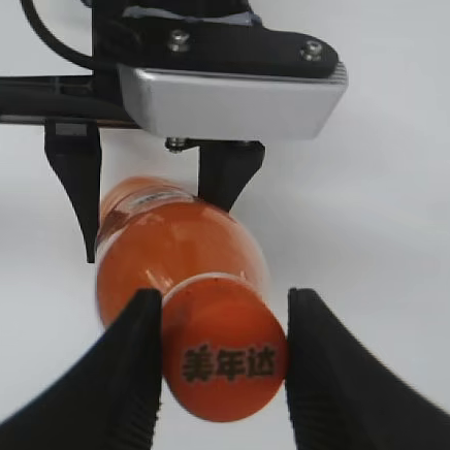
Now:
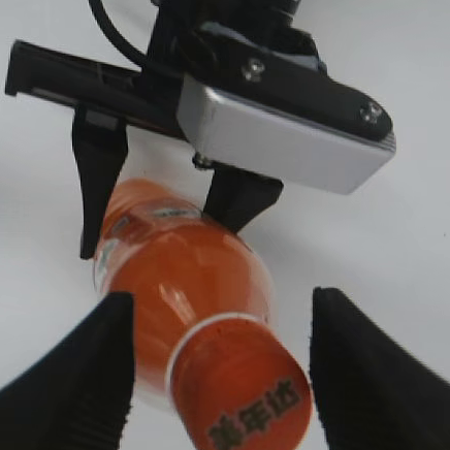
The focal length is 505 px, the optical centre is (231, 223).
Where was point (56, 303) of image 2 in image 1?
[86, 313]
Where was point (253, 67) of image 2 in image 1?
[176, 38]
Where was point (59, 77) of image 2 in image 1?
[20, 100]
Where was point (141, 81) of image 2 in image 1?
[97, 82]
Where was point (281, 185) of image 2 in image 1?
[262, 147]
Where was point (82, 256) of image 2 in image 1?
[88, 261]
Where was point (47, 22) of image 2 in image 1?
[10, 50]
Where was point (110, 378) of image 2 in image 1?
on the gripper
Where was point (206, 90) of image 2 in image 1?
[137, 71]
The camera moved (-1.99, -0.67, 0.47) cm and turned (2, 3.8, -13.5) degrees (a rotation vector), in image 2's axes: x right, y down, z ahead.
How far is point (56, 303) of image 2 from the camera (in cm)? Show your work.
In image 1: (86, 313)
Lens distortion: small
With the camera's turn undone = (86, 313) rotated by (-2, -3.8, 13.5) degrees = (29, 292)
Shift in x = 29 - 56 = -27 px
Pixels from centre = 29 - 231 = -202 px
Depth = (focal length * move right - pixels from centre * move ahead) / shift = (505 * (-1.99) - (-202) * 0.47) / (-27) = (-1004.95 - (-94.94)) / (-27) = -910.01 / (-27) = 33.7 cm
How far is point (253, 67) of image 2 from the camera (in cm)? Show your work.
In image 1: (176, 38)
Lens distortion: small
With the camera's turn undone = (176, 38) rotated by (-2, -3.8, 13.5) degrees = (186, 45)
Shift in x = 186 - 253 = -67 px
Pixels from centre = 186 - 231 = -45 px
Depth = (focal length * move right - pixels from centre * move ahead) / shift = (505 * (-1.99) - (-45) * 0.47) / (-67) = (-1004.95 - (-21.15)) / (-67) = -983.8 / (-67) = 14.7 cm
